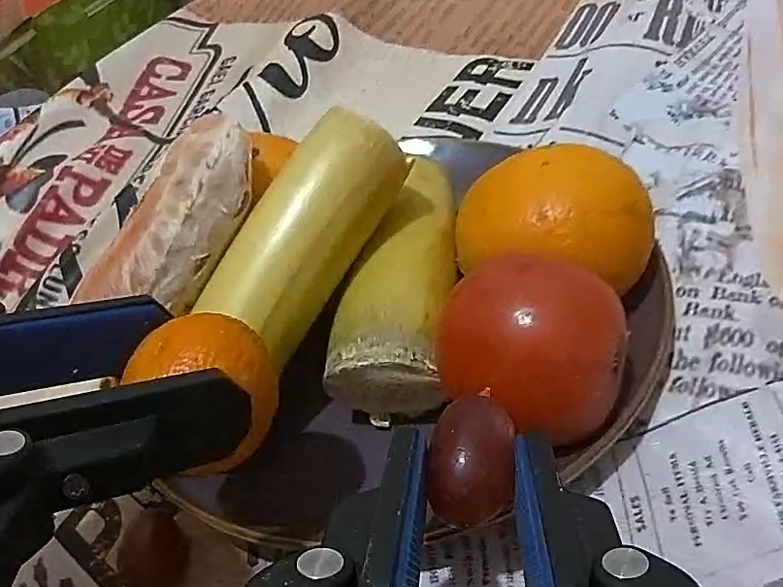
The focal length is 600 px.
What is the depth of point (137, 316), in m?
0.132
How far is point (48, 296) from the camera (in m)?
0.252
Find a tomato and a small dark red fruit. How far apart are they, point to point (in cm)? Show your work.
Tomato: pixel (530, 335), depth ≈ 13.4 cm
Small dark red fruit: pixel (470, 456), depth ≈ 11.7 cm
Difference across the image ≈ 2.7 cm
Depth difference = 13.4 - 11.7 = 1.7 cm
Total distance = √(difference across the image² + depth difference²) = √(2.7² + 1.7²) = 3.2 cm
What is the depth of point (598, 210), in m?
0.169
